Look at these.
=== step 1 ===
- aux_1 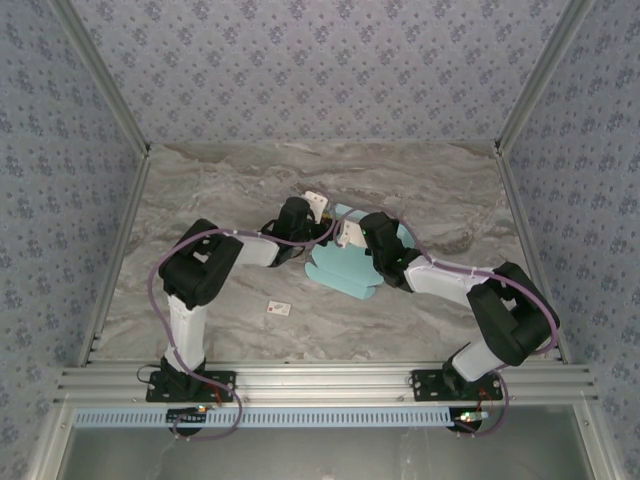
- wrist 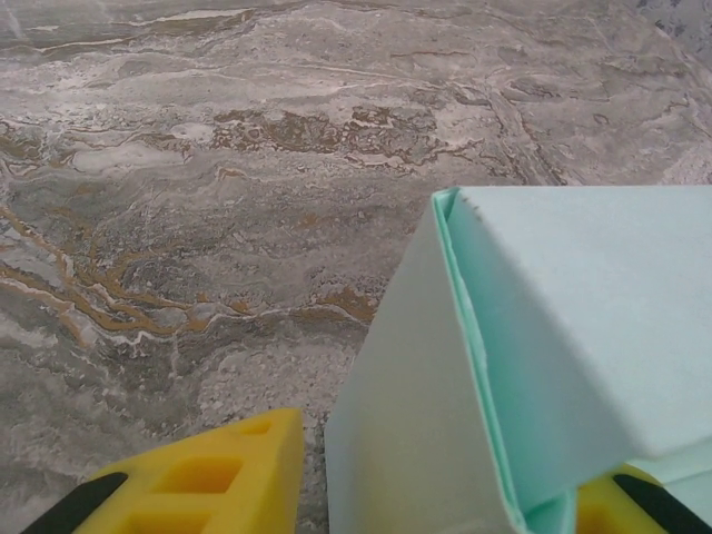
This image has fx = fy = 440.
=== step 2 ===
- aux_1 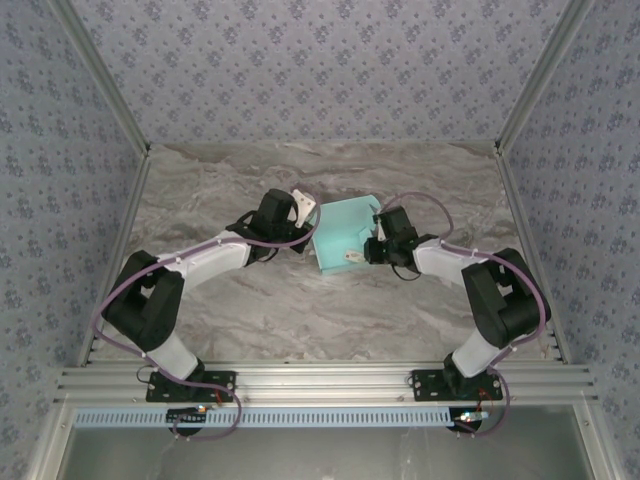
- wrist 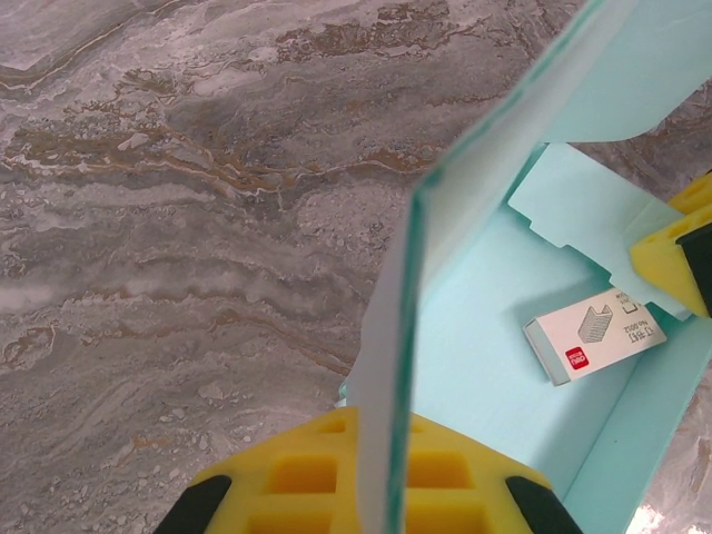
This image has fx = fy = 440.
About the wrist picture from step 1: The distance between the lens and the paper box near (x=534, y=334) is 0.060 metres.
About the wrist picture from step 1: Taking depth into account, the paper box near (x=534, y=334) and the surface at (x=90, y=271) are 0.142 metres apart.
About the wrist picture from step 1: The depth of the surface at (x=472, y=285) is 0.072 metres.
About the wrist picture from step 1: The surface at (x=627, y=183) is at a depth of 0.266 metres.
